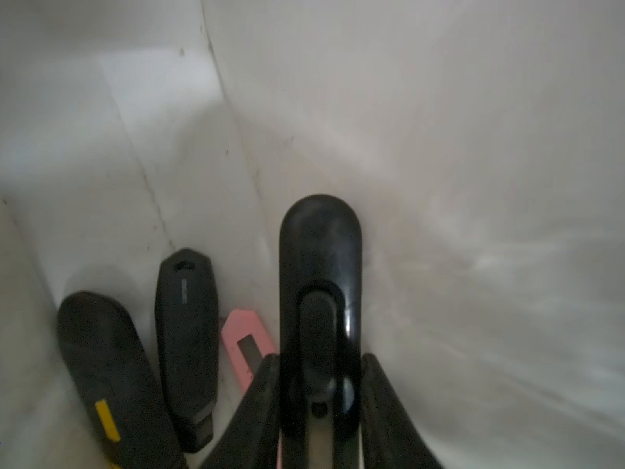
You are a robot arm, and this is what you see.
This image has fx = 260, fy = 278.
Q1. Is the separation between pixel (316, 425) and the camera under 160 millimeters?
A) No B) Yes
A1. B)

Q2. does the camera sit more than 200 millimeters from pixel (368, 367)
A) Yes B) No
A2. B)

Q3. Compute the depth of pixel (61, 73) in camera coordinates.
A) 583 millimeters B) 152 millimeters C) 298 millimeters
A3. B)

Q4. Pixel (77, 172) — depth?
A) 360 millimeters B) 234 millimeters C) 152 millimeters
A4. C)

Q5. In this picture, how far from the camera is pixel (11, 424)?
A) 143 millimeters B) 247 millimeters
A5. A)

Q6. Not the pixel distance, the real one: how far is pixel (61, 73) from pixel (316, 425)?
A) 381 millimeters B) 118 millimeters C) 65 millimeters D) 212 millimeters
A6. D)

